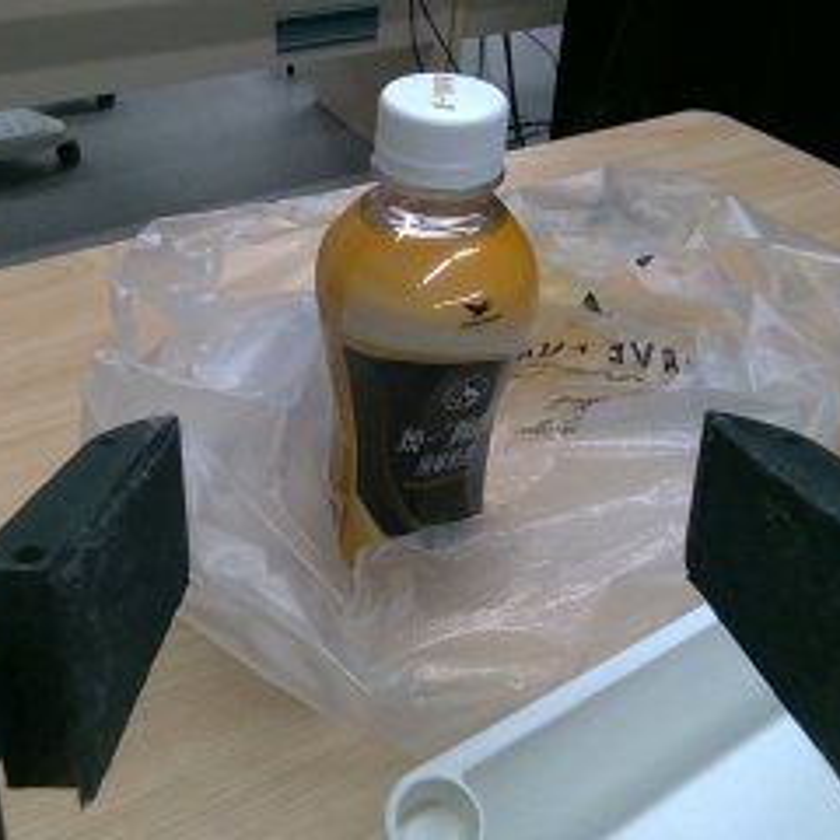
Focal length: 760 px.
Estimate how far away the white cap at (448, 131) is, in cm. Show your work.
Physical size ≈ 2.8 cm
Edges: (379, 131), (505, 131)
Size in the image = 505 - 379 = 126 px
Distance from the camera = focal length × physical size / size in the image = 760 × 2.8 / 126 = 16.9 cm
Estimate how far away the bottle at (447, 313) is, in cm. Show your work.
Physical size ≈ 5.4 cm
Edges: (322, 323), (535, 307)
Size in the image = √((535 - 322)² + (323 - 307)²) = 214 px
Distance from the camera = focal length × physical size / size in the image = 760 × 5.4 / 214 = 19.2 cm
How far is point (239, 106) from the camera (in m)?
2.06
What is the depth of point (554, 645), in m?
0.16
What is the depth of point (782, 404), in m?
0.30
